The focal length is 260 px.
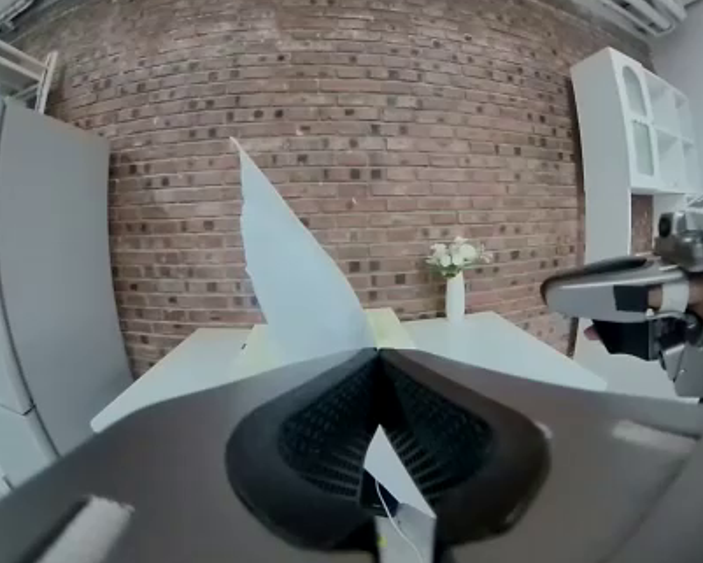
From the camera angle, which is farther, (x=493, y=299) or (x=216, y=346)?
(x=493, y=299)

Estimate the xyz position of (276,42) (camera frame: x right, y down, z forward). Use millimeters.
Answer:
(-332, -917, 768)

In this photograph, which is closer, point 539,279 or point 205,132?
point 205,132

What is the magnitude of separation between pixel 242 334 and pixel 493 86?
4.846ft

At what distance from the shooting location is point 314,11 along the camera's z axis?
737mm

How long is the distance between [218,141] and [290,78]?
36.8cm

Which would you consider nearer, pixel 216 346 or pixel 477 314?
pixel 216 346

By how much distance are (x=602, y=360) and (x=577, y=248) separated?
22.82 inches

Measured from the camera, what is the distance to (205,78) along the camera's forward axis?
787 mm

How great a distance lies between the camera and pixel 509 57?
0.818m

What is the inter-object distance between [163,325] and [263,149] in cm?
82.2

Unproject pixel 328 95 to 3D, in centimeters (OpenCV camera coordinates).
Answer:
(-10.3, -69.4, 84.1)

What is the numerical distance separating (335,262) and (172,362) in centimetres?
64.6

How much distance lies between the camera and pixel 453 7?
2.451 feet

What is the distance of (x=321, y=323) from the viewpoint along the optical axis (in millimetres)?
127

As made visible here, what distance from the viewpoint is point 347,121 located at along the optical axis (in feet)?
2.859

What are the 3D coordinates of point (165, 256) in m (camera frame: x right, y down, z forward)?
(-0.735, -0.068, 0.951)

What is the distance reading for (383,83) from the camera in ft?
2.749

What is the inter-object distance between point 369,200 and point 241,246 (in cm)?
51.1

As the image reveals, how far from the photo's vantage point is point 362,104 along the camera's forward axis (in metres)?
0.856

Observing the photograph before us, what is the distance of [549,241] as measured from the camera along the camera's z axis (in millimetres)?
1049
